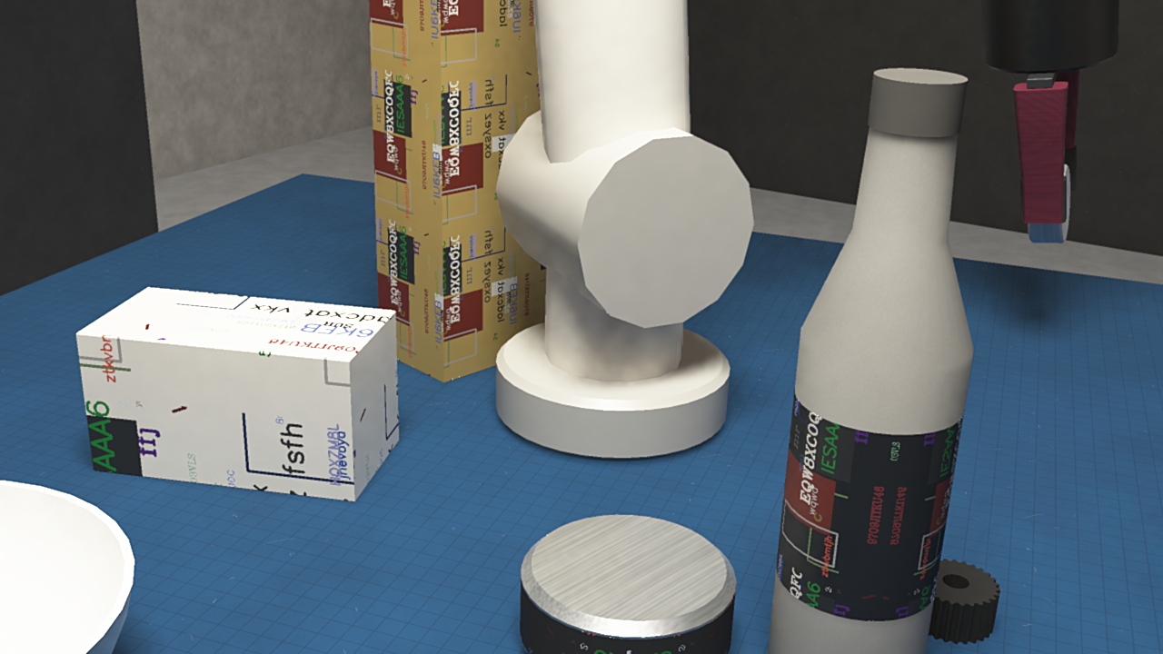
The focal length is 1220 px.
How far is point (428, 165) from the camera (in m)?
0.685
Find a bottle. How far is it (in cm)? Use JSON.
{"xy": [879, 394], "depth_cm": 41.1}
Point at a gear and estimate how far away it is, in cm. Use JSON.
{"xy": [963, 603], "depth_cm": 49.2}
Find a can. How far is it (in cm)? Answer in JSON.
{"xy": [626, 589], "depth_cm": 46.5}
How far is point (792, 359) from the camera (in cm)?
77.7
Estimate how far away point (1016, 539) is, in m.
0.577
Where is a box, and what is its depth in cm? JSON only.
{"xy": [242, 391], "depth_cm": 57.9}
